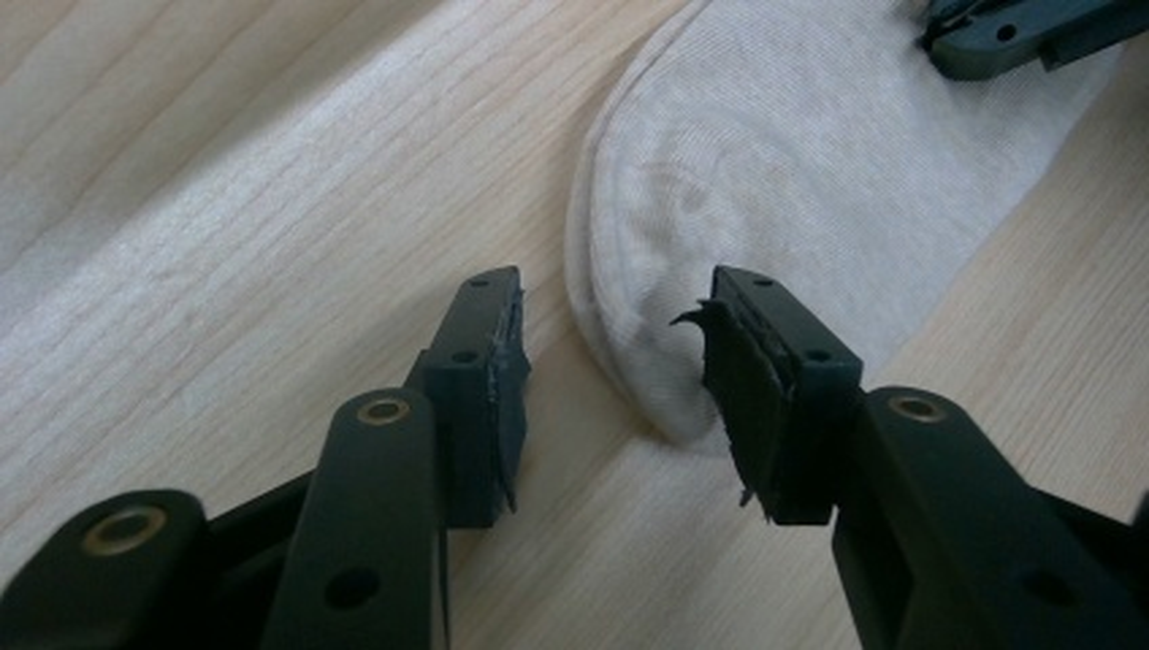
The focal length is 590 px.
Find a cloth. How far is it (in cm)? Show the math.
Location: (792, 155)
Edge pixels: (645, 45), (944, 287)
Apparent span = √((944 - 645)² + (287 - 45)²) = 385 px
True span ≈ 8.9 cm
Distance = focal length × true span / apparent span = 590 × 8.9 / 385 = 13.6 cm
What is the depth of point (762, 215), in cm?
11.6
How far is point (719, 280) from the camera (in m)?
0.098
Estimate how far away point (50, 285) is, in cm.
9.2
